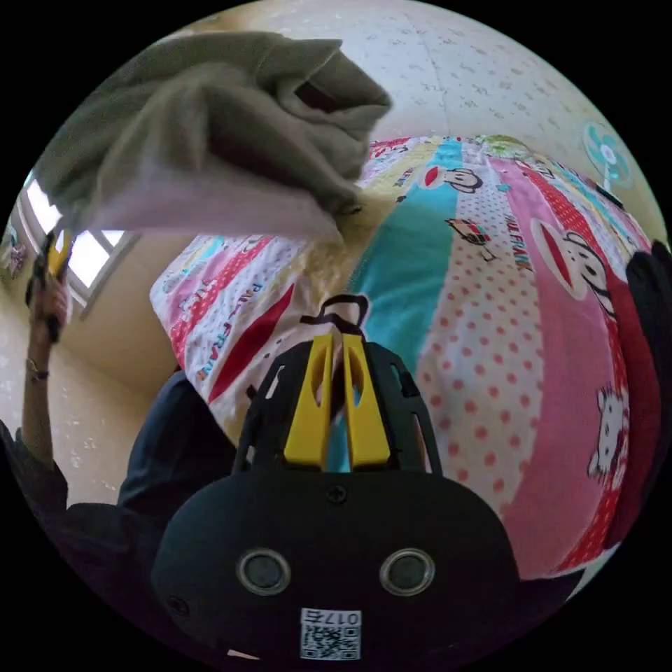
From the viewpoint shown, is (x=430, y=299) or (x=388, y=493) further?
(x=430, y=299)

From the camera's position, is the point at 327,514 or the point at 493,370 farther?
the point at 493,370

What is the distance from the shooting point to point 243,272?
455mm

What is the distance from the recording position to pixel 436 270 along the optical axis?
0.28 metres

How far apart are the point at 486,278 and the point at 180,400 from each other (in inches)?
24.34

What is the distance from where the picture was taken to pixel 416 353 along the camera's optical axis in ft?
0.73

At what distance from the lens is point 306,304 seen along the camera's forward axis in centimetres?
31.5

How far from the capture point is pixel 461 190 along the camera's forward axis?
39.1 cm

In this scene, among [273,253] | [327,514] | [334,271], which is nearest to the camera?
[327,514]

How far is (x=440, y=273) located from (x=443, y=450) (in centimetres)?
24.7

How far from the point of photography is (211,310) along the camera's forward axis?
0.40m

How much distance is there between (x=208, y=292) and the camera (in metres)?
0.46

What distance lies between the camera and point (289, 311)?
1.017 ft

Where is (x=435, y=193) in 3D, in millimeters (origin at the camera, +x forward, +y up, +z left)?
(410, 411, -277)

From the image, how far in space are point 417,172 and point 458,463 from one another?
838mm

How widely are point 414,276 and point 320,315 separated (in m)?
0.16

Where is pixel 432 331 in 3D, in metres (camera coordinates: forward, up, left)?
(0.229, 0.014, -0.122)

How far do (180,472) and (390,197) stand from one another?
0.81 m

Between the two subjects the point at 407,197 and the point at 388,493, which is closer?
the point at 388,493

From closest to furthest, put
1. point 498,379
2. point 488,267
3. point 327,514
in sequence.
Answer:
point 327,514, point 498,379, point 488,267

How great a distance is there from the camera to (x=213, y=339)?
0.34m

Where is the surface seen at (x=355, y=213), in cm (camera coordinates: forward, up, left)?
(43.9, 33.0, -5.3)

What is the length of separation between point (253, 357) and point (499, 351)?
0.33m
